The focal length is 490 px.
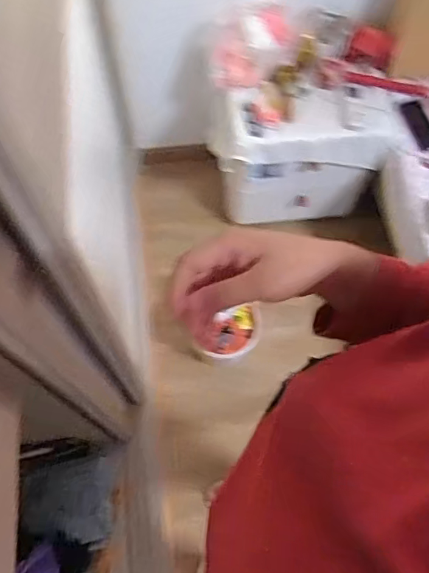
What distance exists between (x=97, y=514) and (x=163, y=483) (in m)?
0.19

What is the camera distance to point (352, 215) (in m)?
1.58

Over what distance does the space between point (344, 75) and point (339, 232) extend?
0.49 m

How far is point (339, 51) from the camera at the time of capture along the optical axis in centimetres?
131.2

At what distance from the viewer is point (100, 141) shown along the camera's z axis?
5.446ft

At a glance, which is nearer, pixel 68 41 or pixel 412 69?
pixel 68 41

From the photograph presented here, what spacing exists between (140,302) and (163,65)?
742mm

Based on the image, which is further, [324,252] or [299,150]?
[299,150]

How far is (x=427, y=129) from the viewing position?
4.307 feet

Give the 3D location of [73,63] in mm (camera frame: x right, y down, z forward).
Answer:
(-397, -631, 1400)

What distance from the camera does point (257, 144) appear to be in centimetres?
124.7

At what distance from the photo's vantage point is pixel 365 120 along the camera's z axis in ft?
4.16

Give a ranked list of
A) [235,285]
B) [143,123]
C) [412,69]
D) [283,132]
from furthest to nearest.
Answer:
1. [143,123]
2. [412,69]
3. [283,132]
4. [235,285]

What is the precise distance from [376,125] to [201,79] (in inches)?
18.66

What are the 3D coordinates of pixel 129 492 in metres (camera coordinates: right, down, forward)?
(-0.208, 0.506, 1.208)

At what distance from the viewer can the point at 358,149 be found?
1.30 meters

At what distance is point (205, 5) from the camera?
126.5cm

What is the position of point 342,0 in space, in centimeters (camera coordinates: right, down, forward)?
(36.3, -80.8, 137.6)

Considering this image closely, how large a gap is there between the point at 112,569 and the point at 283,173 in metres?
1.07

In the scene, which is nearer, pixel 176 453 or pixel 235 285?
pixel 235 285

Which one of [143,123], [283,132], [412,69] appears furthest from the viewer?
[143,123]

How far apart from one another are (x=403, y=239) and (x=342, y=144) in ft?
0.99

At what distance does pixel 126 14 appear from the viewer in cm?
126.5
